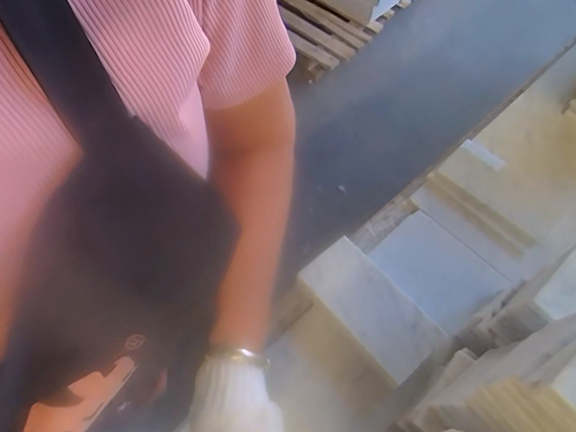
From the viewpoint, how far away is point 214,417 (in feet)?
1.013

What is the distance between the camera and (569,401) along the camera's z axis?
202 mm

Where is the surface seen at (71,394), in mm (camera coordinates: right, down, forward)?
(-108, 89, 202)

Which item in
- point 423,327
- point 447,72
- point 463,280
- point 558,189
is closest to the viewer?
point 423,327

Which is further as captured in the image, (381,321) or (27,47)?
(381,321)

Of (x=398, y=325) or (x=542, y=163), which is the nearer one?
(x=398, y=325)

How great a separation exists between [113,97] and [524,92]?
63.9cm

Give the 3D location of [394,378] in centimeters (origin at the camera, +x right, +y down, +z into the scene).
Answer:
(10.6, 16.3, 42.4)

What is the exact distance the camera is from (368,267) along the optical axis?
1.575 ft

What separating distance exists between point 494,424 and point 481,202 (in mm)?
329

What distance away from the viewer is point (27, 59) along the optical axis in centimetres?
15.0

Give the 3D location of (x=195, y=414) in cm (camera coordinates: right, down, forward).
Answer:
(-7.1, 15.2, 31.3)

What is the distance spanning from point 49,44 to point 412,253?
0.477 m

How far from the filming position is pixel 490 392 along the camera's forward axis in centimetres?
27.0

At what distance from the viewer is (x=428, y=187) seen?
22.88 inches

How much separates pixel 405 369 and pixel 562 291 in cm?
16.4

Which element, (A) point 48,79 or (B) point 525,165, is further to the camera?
(B) point 525,165

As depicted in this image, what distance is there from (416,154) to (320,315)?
4.569 feet

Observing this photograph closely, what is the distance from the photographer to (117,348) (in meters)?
0.205

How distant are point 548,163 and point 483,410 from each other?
0.441 m

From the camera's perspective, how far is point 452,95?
5.914 feet

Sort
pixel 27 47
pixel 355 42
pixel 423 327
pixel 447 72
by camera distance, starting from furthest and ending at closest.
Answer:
pixel 447 72, pixel 355 42, pixel 423 327, pixel 27 47

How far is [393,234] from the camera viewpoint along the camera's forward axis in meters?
0.553
